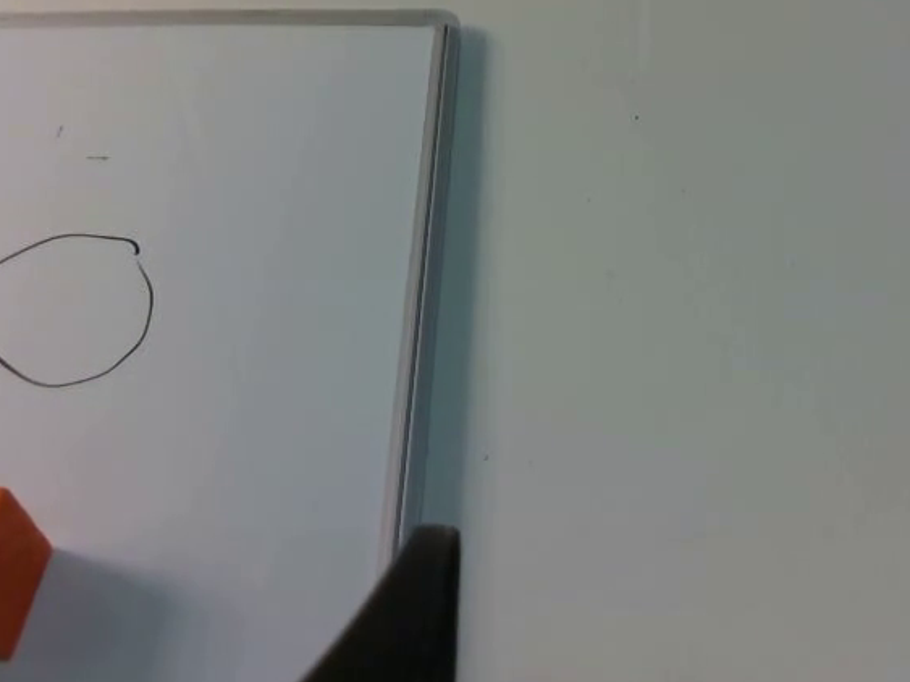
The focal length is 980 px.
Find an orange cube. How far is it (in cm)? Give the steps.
Position in the image: (16, 548)
Edge pixels: (16, 501), (16, 644)
Span in pixels = 644 - 501 = 143 px
Physical span ≈ 5.7 cm
Distance = focal length · physical span / span in pixels = 980 · 5.7 / 143 = 39.1 cm
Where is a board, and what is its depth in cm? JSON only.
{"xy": [214, 185], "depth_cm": 56.0}
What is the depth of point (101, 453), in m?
0.445
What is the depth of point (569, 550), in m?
0.411
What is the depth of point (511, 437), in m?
0.449
